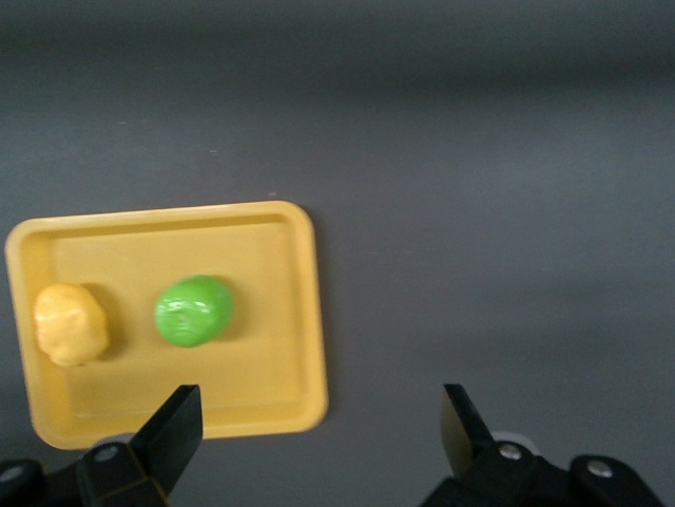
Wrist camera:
<question>Tell me the distance from the camera to the tray near [306, 316]. Give it in centimetres. Leave out the unit.</question>
<answer>45.1</answer>
<question>Determine whether pixel [37, 136] is positioned at a distance of less than 20 cm from the camera.</question>
<answer>No.</answer>
<question>depth of pixel [60, 47]
Give it in centimetres. Leave out the unit.</question>
<answer>43.4</answer>
<question>From the camera, how far is pixel [649, 439] in centimetres? Leave out the unit.</question>
<answer>50.6</answer>
<question>what is distance of pixel [565, 86] to the camera
Give it in centimetres. Leave out the unit.</question>
<answer>45.8</answer>
<question>Depth to pixel [644, 24], please. Give it in centimetres. Leave out the unit.</question>
<answer>45.5</answer>
<question>What is the distance between the camera and pixel [149, 71] in centimetres? Leave out the unit.</question>
<answer>44.0</answer>
<question>Distance from the tray near [306, 316] to pixel [649, 439] in centimetres? Leave out the unit.</question>
<answer>45.7</answer>
